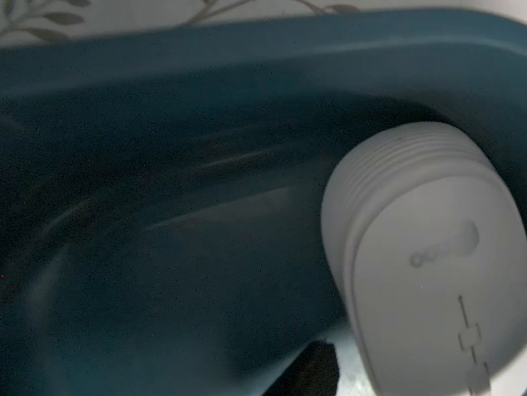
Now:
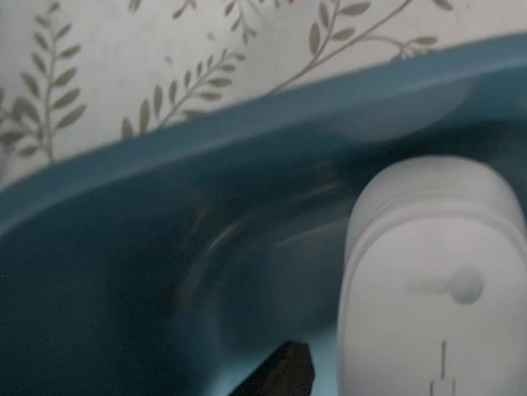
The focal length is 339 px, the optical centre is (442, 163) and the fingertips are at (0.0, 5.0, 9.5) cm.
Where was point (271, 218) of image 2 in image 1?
[139, 192]
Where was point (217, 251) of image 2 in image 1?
[54, 234]
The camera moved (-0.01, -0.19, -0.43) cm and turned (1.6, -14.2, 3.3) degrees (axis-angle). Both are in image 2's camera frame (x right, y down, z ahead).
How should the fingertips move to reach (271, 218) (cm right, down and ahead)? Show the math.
Match in image 1: (139, 192)
Lens distortion: small
Corrected for the turn = (139, 192) rotated by (-1.6, 14.2, -3.3) degrees = (266, 209)
Disparity in y = 209 - 218 = -9 px, too small to triangulate
Estimated depth ≈ 11.0 cm
Right of the camera = (x - centre x) * depth / focal length = (271 - 442) * 11.0 / 339 = -5.5 cm
Down from the camera = (y - centre y) * depth / focal length = (218 - 163) * 11.0 / 339 = 1.8 cm
From the fingertips = (right, down, depth) - fingertips = (-5.5, 1.8, 11.0) - (0.0, 5.0, 9.5) = (-5.5, -3.2, 1.5) cm
Between the fingers? no
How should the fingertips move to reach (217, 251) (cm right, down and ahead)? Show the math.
Match in image 1: (54, 234)
Lens distortion: small
Corrected for the turn = (54, 234) rotated by (-1.6, 14.2, -3.3) degrees = (210, 245)
Disparity in x = 210 - 217 = -7 px, too small to triangulate
Estimated depth ≈ 10.8 cm
Right of the camera ≈ -7.2 cm
Down from the camera ≈ 2.6 cm
From the fingertips = (right, down, depth) - fingertips = (-7.2, 2.6, 10.8) - (0.0, 5.0, 9.5) = (-7.2, -2.4, 1.3) cm
Between the fingers? no
